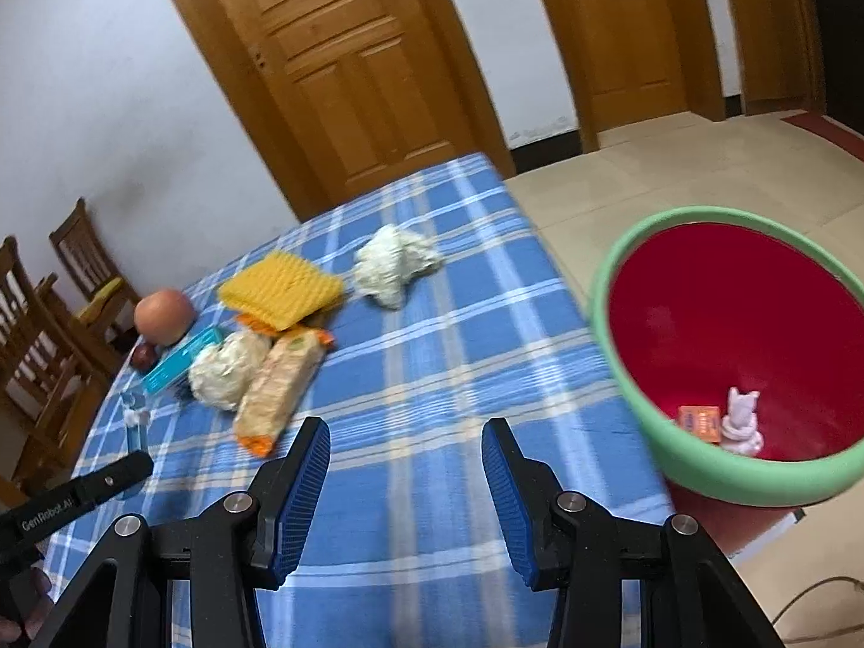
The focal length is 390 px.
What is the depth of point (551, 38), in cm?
119.9
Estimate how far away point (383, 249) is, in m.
0.271
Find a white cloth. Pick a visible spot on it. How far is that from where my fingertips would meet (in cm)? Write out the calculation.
Where the fingertips would meet: at (412, 433), depth ≈ 12.9 cm
White cloth: at (394, 254), depth ≈ 26.6 cm
Ahead = object depth - fingertip depth = 26.6 - 12.9 = 13.7 cm
Right of the fingertips ≈ -1.1 cm
Down from the fingertips ≈ -8.5 cm
Straight-line distance = sqrt(ahead^2 + right^2 + down^2) = sqrt(13.7^2 + (-1.1)^2 + (-8.5)^2) = 16.2 cm
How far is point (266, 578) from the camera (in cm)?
6.2
